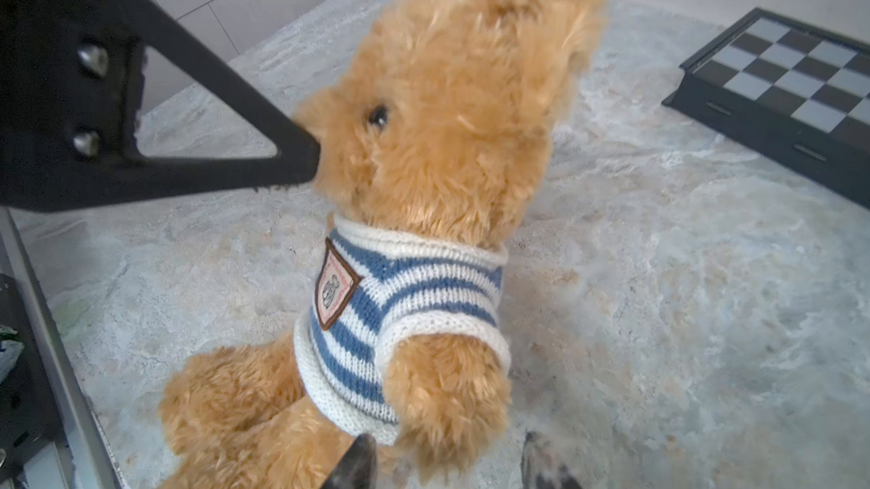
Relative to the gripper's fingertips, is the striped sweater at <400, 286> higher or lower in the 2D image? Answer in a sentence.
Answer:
The striped sweater at <400, 286> is higher in the 2D image.
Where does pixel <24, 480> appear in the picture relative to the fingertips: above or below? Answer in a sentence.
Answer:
In the picture, pixel <24, 480> is below the fingertips.
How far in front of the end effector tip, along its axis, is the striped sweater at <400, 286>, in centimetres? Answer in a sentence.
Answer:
Counting only the direction the gripper points, the striped sweater at <400, 286> is ahead of the jaw tips by 5.4 centimetres.
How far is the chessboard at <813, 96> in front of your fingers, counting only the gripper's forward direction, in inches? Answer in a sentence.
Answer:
The forward offset of the chessboard at <813, 96> from the gripper's fingertips along the gripper's axis is 9.3 inches.
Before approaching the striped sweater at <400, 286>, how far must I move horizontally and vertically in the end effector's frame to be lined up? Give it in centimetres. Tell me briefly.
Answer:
Move the gripper 1.6 centimetres left and 2.1 centimetres up.
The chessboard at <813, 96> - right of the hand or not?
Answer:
yes
